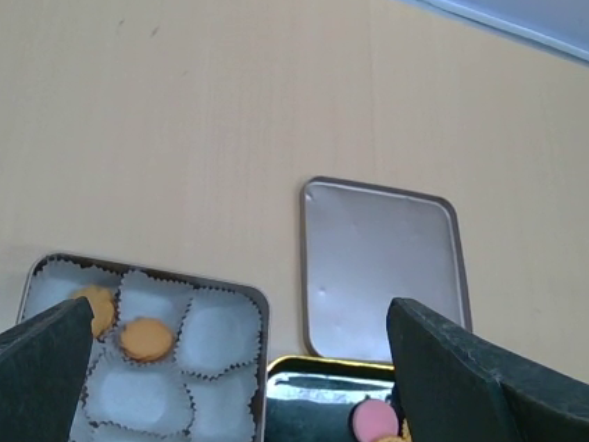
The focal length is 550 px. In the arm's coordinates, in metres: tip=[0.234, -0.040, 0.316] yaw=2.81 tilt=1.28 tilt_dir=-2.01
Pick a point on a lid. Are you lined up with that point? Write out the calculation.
Lid: at (378, 243)
Going straight down, the gripper lands at: (125, 403)
Gap right in the image ≈ 0.240 m
Gap up in the image ≈ 0.164 m
Image right, in the arm's axes = (cos(yaw), sin(yaw)) = (cos(2.81), sin(2.81)) = (-0.946, 0.326)
Image up, in the arm's axes = (-sin(yaw), cos(yaw)) = (-0.326, -0.946)
Move = gap right × image right + gap up × image up = 0.240 × (-0.946, 0.326) + 0.164 × (-0.326, -0.946) = (-0.281, -0.077) m
New position = tip + move = (0.234, -0.040) + (-0.281, -0.077) = (-0.047, -0.117) m
Length of the move = √((-0.281)² + (-0.077)²) = 0.291 m
Lined up (within 0.02 m)? 0.291 ≥ 0.02, so no
